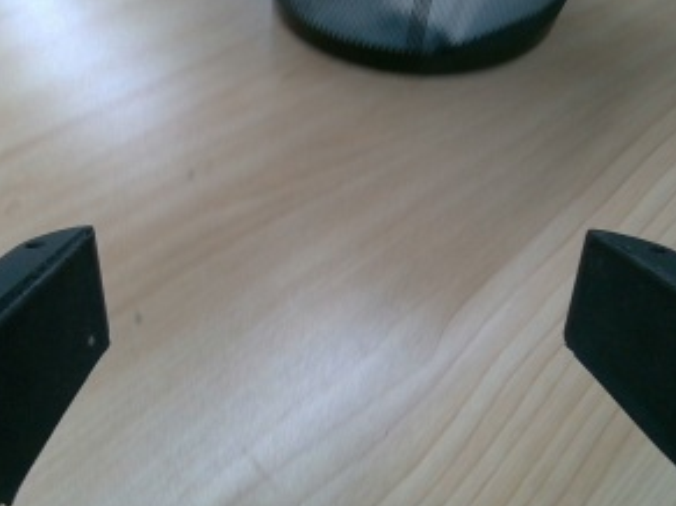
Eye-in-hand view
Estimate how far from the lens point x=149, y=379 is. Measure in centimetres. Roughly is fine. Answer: 18
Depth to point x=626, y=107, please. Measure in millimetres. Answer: 284
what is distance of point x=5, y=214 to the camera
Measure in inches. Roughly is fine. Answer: 9
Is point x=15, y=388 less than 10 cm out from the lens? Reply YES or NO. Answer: YES
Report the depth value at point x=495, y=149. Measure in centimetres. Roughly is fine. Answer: 26
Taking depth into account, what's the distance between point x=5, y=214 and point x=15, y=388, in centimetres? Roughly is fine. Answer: 19
